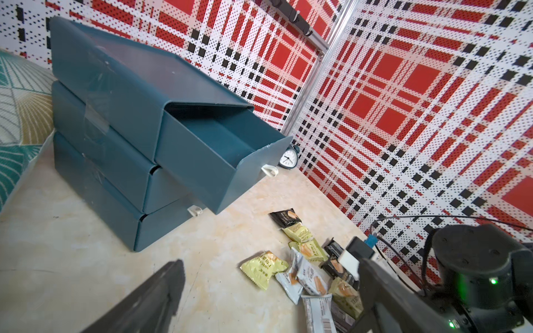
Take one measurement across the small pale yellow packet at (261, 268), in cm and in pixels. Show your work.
True size ~ 5.8 cm
Endpoints: (251, 279), (275, 255)
Size in the image = sqrt((275 - 251)**2 + (279 - 255)**2) = 34 px
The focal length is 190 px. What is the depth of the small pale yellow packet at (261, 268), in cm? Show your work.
Distance = focal length * true size / size in the image = 190 * 5.8 / 34 = 32.4 cm
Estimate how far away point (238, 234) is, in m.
0.393
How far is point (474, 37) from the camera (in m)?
0.518
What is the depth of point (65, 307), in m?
0.204
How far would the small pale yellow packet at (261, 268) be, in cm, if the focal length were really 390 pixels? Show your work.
Distance = focal length * true size / size in the image = 390 * 5.8 / 34 = 66.5 cm
